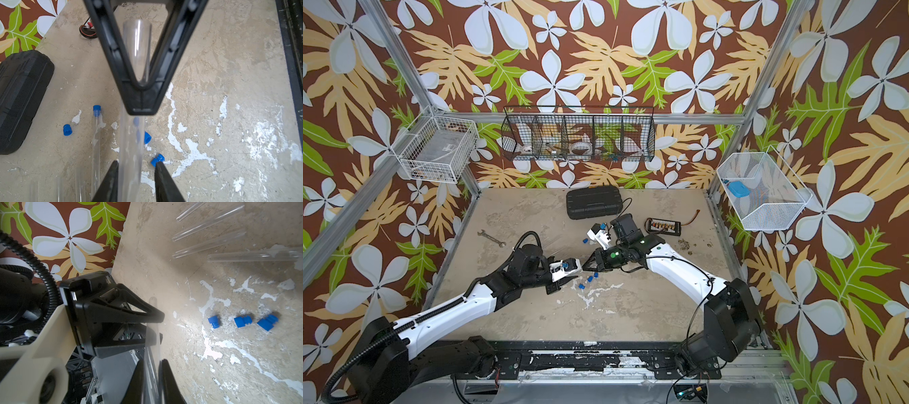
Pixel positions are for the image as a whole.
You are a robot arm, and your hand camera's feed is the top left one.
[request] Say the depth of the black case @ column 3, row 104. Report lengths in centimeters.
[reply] Around 29.2 centimetres
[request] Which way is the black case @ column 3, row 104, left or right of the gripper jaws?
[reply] Left
